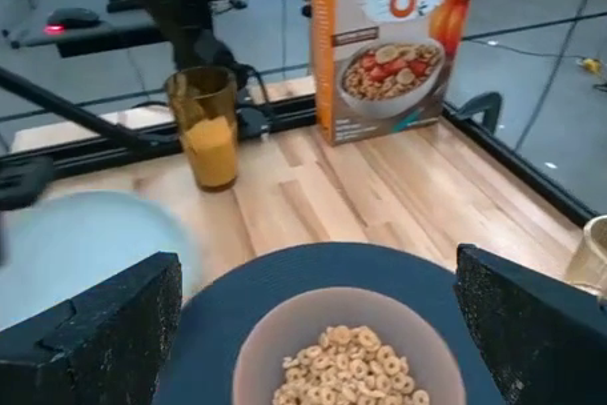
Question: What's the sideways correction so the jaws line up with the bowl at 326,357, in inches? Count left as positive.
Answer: -1.1

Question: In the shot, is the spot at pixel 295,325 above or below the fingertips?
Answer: below

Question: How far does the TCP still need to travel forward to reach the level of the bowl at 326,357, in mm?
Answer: 210

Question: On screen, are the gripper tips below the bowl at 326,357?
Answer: no

